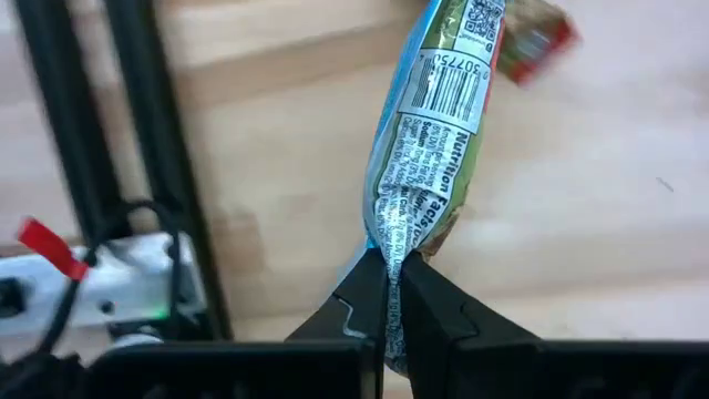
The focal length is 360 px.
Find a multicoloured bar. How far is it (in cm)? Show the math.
Pixel: (434, 132)
Endpoints: (368, 166), (466, 190)
Apparent span = √((466 - 368)² + (190 - 166)²) = 101 px
True span ≈ 3.0 cm
Distance from the camera = focal length · true span / apparent span = 360 · 3.0 / 101 = 10.7 cm
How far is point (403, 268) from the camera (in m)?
0.091
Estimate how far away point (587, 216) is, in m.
0.202
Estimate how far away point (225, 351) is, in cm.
3.5
